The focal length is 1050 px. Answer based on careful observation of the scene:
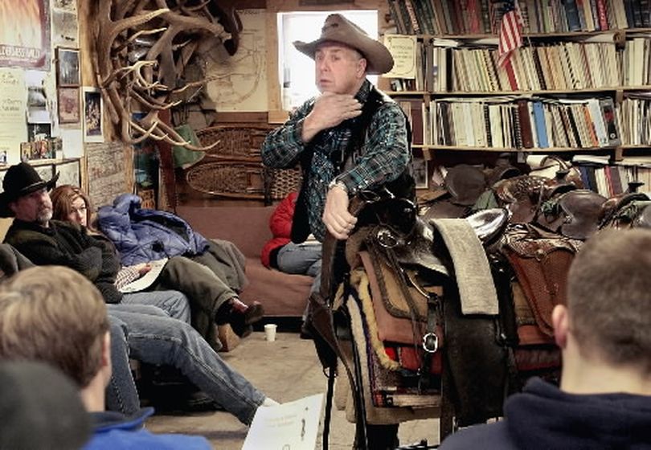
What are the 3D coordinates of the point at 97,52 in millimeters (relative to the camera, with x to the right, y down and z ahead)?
(-1294, -979, 5984)

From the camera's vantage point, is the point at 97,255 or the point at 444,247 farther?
the point at 97,255

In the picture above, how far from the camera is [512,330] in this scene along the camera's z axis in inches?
107

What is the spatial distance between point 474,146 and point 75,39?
2637 mm

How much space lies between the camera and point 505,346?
2.69 metres

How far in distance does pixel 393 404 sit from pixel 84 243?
224 centimetres

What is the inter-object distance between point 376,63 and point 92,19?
10.4 feet

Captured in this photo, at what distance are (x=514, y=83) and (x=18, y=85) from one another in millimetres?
3221

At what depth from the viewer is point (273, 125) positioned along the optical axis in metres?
7.42

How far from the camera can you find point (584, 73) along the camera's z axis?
22.1 feet

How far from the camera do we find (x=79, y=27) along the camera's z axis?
5.84 metres

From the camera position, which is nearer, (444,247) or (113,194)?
(444,247)

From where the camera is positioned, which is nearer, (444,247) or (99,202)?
(444,247)

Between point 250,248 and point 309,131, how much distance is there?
3.77m

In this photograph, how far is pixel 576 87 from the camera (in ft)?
22.2

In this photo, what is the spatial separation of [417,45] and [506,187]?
1.64 meters

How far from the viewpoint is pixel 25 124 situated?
510 cm

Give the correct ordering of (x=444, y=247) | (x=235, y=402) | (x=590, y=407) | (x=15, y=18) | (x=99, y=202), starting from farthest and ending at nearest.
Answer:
(x=99, y=202) → (x=15, y=18) → (x=235, y=402) → (x=444, y=247) → (x=590, y=407)

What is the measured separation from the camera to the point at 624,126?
265 inches

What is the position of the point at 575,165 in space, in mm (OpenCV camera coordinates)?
(1601, -378, 6738)

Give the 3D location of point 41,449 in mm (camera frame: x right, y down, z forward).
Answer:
(-242, 191, 896)

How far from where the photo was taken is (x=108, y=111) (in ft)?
20.2

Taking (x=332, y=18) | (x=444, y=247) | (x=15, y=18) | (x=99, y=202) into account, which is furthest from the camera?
(x=99, y=202)
